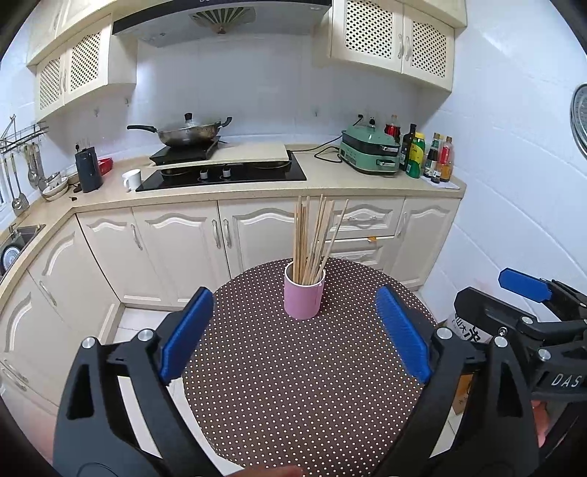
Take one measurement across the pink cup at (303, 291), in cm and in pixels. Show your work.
Actual size: about 7.5 cm
Edge pixels: (284, 288), (322, 294)
Size in the image = sqrt((322 - 284)^2 + (294 - 288)^2) = 38 px
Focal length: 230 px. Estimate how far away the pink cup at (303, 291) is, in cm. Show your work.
Depth = focal length * actual size / size in the image = 230 * 7.5 / 38 = 45.4 cm
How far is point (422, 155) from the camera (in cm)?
95.9
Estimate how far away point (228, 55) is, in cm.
93.8
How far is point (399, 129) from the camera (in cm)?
113.7
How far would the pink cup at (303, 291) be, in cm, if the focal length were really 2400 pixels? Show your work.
Depth = focal length * actual size / size in the image = 2400 * 7.5 / 38 = 473.7 cm
